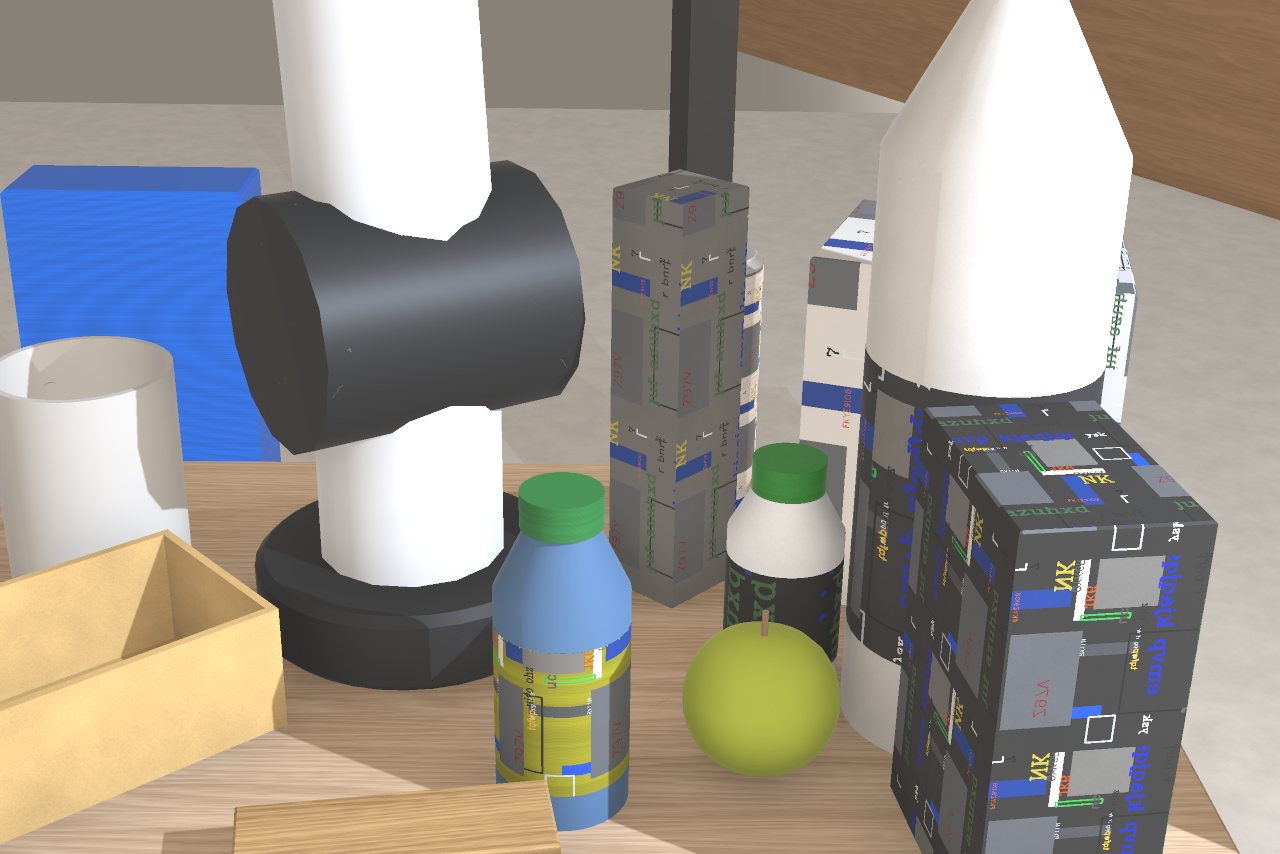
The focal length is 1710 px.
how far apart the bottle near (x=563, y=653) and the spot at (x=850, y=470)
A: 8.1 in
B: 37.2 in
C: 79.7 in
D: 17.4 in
A
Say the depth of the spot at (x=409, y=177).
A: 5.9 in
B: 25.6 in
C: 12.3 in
B
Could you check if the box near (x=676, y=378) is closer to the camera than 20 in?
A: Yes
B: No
B
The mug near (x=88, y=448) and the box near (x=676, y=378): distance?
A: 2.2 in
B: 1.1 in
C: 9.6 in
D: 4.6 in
C
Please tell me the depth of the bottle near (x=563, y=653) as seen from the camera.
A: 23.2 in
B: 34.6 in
A
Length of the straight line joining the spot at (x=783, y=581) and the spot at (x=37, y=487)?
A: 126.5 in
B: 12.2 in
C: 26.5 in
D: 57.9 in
B
